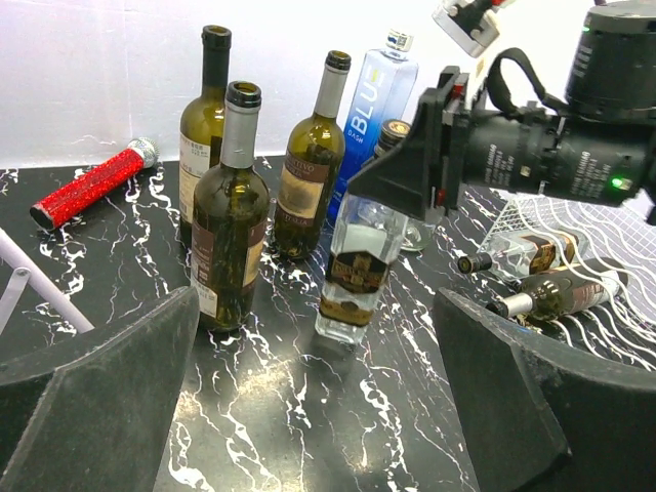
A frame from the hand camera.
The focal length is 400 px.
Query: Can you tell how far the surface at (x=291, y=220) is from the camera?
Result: around 22.0 in
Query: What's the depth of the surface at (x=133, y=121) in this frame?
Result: around 26.1 in
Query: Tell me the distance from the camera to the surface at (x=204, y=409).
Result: around 16.4 in
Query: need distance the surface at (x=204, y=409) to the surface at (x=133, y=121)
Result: around 19.3 in
